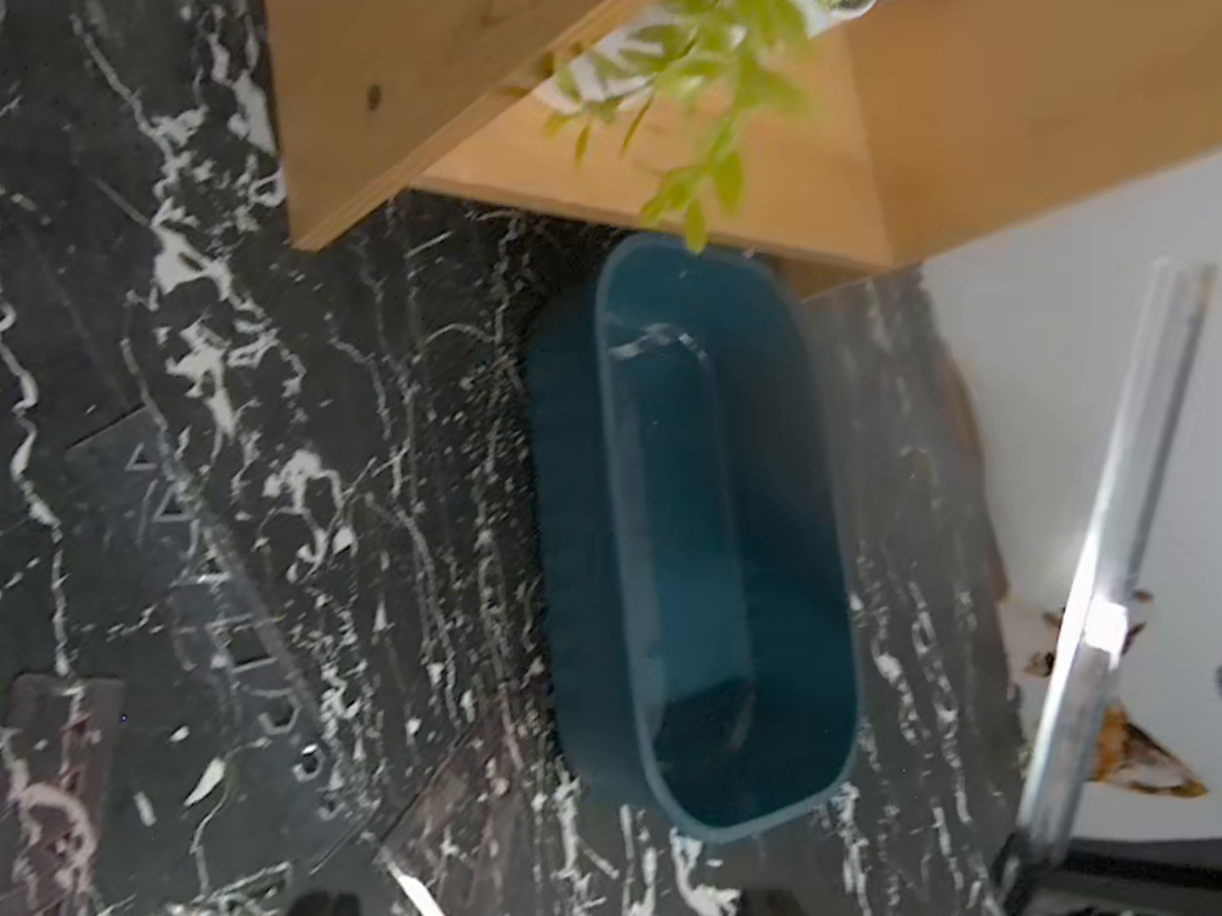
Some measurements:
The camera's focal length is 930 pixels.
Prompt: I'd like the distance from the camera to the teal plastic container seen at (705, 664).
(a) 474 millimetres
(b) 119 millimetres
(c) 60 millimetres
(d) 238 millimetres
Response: a

